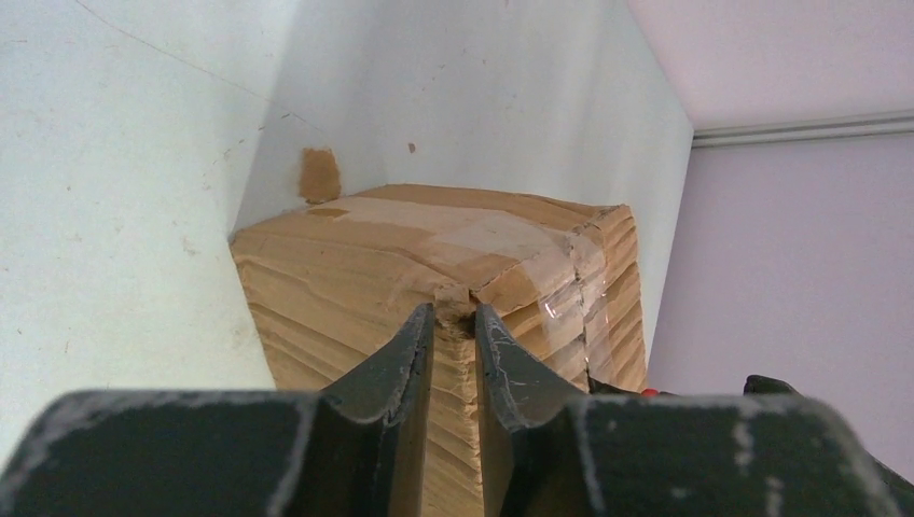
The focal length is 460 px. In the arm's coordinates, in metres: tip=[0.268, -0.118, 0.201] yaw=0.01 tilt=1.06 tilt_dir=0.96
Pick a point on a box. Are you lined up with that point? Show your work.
Box: pixel (356, 269)
Spot straight below the gripper: (372, 298)
Error right in the image ≈ 0.003 m
Error up in the image ≈ 0.010 m
Image right, in the arm's axes = (cos(yaw), sin(yaw)) = (cos(0.01), sin(0.01)) = (1.000, 0.010)
Image up, in the arm's axes = (-sin(yaw), cos(yaw)) = (-0.010, 1.000)
Move = error right × image right + error up × image up = 0.003 × (1.000, 0.010) + 0.010 × (-0.010, 1.000) = (0.003, 0.010) m
Target = tip + move = (0.268, -0.118) + (0.003, 0.010) = (0.271, -0.108) m
Length of the move = √(0.003² + 0.010²) = 0.010 m
Lined up (within 0.02 m)? 0.010 < 0.02, so yes
